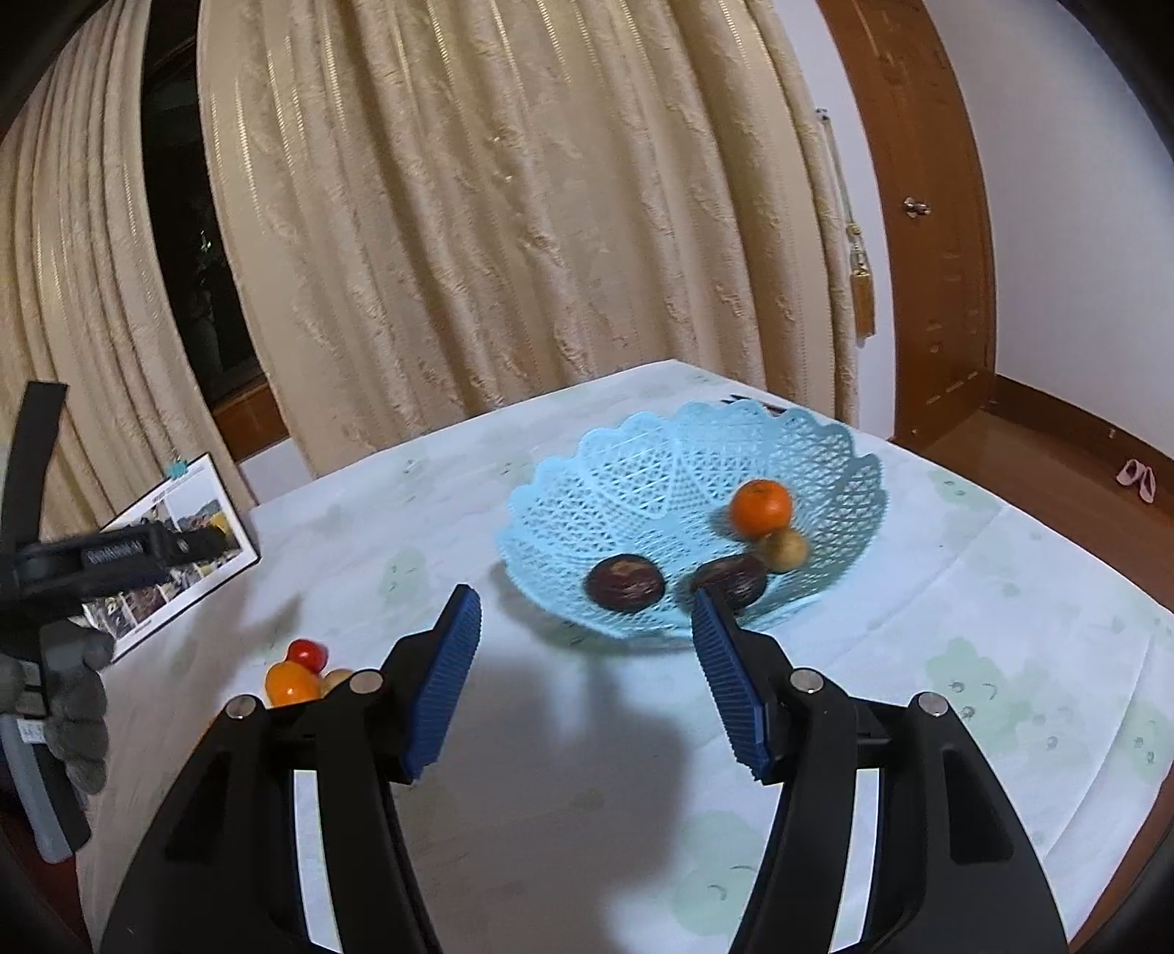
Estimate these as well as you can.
[request] checking depth order, the dark brown fruit at column 625, row 584 or the pale blue basket nearer the camera?
[reply] dark brown fruit
[request] is the dark brown fruit at column 625, row 584 over 0.09 meters wide
[reply] No
[request] I'd like the distance from the camera to the small orange at column 760, row 508. (Unit: metres) Digits only.
[reply] 0.244
[request] Roughly how far is the small orange at column 760, row 508 from the pale blue basket at column 650, row 485 in the actual scene? (Unit: metres) Digits only.
[reply] 0.097
